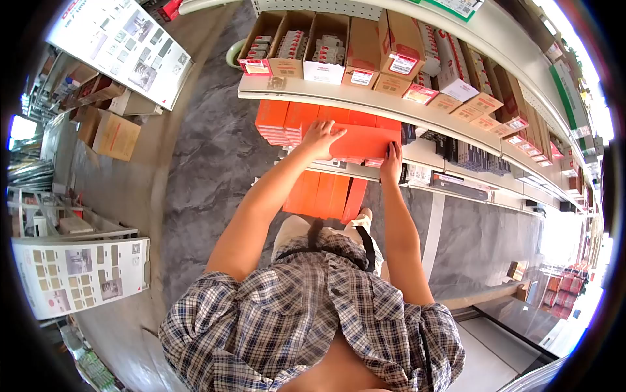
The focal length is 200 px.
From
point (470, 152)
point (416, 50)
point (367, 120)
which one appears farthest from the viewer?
point (470, 152)

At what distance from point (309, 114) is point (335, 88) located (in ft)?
0.519

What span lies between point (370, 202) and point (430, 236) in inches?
24.57

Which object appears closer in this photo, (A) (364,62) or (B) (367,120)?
(A) (364,62)

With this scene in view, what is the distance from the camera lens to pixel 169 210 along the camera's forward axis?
4.709ft

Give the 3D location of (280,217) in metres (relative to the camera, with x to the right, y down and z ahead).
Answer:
(-0.226, 0.199, 1.401)

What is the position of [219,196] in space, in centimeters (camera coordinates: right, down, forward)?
(-71.7, 5.8, 142.5)

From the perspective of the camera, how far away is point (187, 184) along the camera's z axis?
145.8 centimetres

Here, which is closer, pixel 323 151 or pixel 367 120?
pixel 323 151

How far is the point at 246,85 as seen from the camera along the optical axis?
1.578 ft

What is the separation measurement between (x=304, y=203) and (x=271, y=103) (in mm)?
831

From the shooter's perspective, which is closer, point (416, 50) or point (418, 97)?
point (416, 50)

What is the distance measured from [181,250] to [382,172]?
166.0cm

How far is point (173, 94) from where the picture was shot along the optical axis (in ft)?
4.920

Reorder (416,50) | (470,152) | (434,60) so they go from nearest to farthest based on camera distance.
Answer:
(416,50) → (434,60) → (470,152)

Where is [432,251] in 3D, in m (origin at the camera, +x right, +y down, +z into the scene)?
(1.019, 0.527, 1.417)

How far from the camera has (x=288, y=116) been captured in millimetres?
621

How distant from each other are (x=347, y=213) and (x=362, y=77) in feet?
3.507

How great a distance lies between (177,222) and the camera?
1.408 meters

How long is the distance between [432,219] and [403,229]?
1.300m

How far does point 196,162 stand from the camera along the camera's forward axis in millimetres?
1410

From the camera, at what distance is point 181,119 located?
153.1 centimetres

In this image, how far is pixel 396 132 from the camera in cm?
65.8
